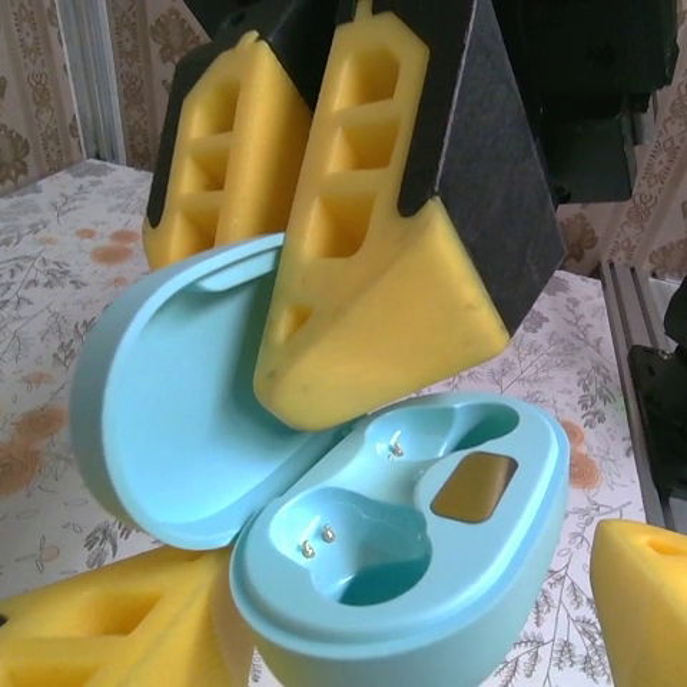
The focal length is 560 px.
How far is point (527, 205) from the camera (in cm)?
9.7
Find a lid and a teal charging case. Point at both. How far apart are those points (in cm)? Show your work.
Lid: at (181, 451), depth: about 7.3 cm
Teal charging case: at (394, 533), depth: about 7.8 cm
Offset in the image plane: about 3.1 cm
Depth offset = 7.8 - 7.3 = 0.5 cm
Straight-line distance = sqrt(offset in the image plane^2 + depth offset^2) = sqrt(3.1^2 + 0.5^2) = 3.1 cm
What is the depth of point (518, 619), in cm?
6.7
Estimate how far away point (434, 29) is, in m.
0.078
